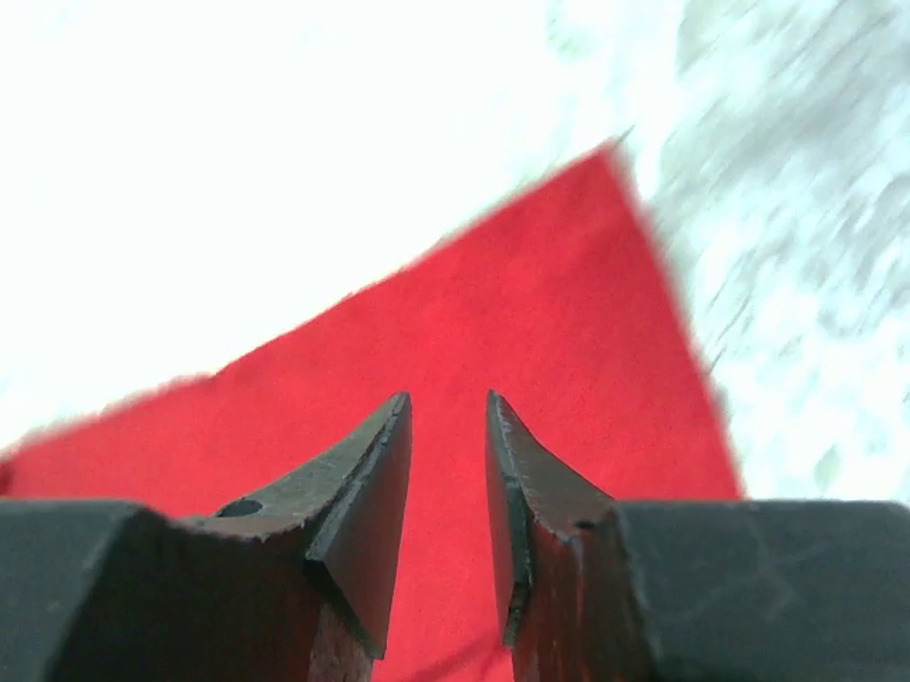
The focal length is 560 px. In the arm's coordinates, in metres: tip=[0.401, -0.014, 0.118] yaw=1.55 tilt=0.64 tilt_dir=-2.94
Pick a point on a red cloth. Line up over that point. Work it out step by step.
Red cloth: pixel (545, 309)
Spot straight below the gripper: (495, 320)
Gap right in the picture: about 0.022 m
Gap up in the picture: about 0.005 m
Picture right, in the arm's axes = (cos(yaw), sin(yaw)) = (cos(1.55), sin(1.55)) = (0.021, 1.000)
Picture up, in the arm's axes = (-sin(yaw), cos(yaw)) = (-1.000, 0.021)
Move = gap right * picture right + gap up * picture up = 0.022 * (0.021, 1.000) + 0.005 * (-1.000, 0.021) = (-0.005, 0.022) m
Target = tip + move = (0.401, -0.014) + (-0.005, 0.022) = (0.396, 0.008) m
Distance to move = sqrt((-0.005)^2 + 0.022^2) = 0.023 m
Lined up before the move (within 0.02 m)? 0.023 >= 0.02, so no
